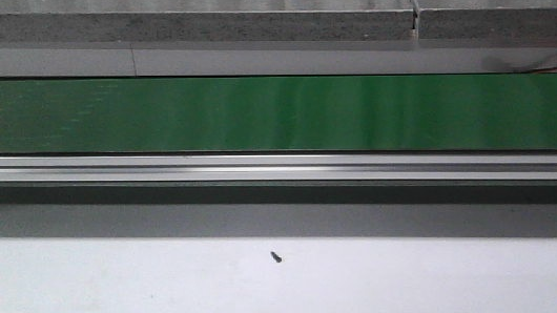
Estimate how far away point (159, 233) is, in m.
0.391
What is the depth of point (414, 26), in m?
0.646
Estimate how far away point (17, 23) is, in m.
0.664
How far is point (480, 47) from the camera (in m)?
0.670
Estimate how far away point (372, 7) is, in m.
0.638
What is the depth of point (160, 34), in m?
0.660
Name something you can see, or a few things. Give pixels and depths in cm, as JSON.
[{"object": "grey rear conveyor panel", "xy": [202, 59], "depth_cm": 68.9}, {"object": "green conveyor belt", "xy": [523, 110], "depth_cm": 41.4}]
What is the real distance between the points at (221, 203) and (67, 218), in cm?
11.8
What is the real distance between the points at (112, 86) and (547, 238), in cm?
39.4
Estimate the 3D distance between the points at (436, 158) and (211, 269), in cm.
17.3
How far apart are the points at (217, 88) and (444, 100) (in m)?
0.202
